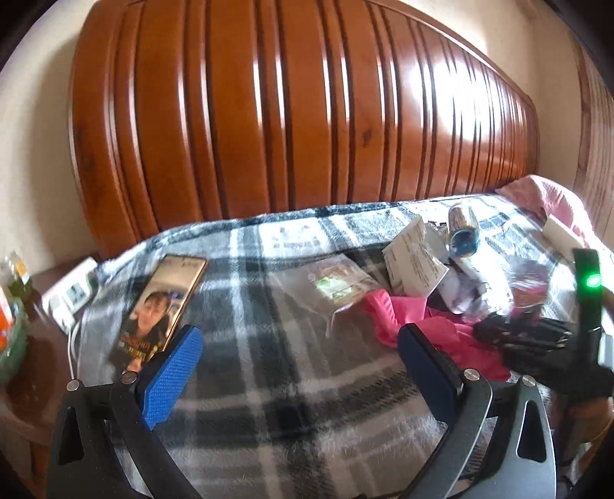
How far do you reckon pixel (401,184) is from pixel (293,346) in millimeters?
around 425 mm
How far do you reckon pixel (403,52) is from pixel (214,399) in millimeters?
around 613 mm
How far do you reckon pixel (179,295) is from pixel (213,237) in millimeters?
around 136 mm
